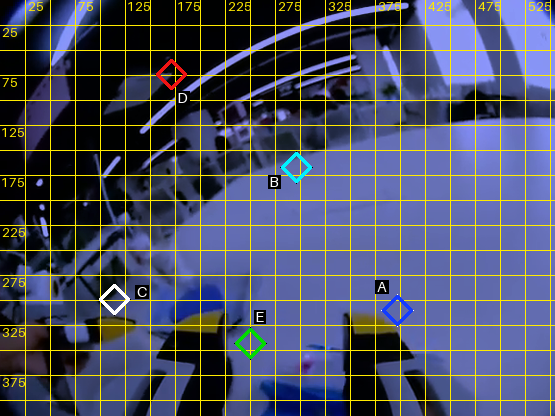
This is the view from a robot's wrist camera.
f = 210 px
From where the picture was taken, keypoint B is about 85cm away.
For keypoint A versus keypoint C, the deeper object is keypoint C.
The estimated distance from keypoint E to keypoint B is 72cm.
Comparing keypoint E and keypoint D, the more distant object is keypoint D.
